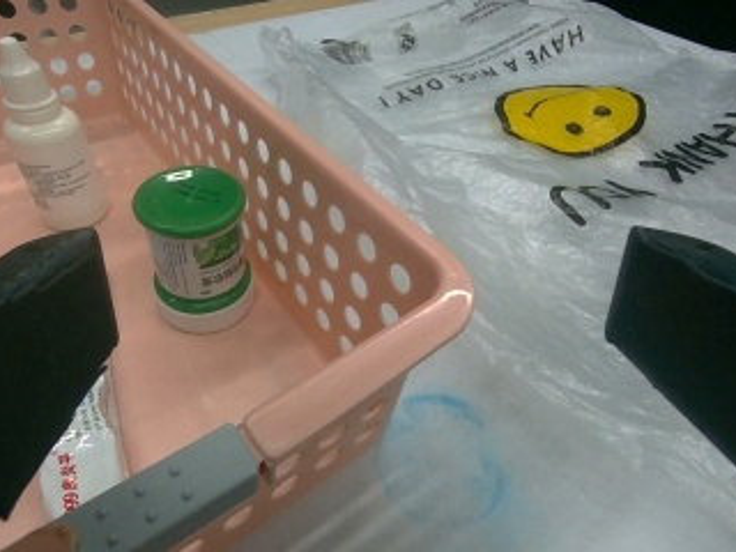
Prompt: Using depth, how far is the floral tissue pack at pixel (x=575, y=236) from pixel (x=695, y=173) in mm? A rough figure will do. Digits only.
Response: Not in frame.

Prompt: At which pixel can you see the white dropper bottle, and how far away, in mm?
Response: (x=44, y=136), 200 millimetres

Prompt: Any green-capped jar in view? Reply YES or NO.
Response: YES.

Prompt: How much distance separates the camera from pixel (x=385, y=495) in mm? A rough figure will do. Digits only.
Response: 166

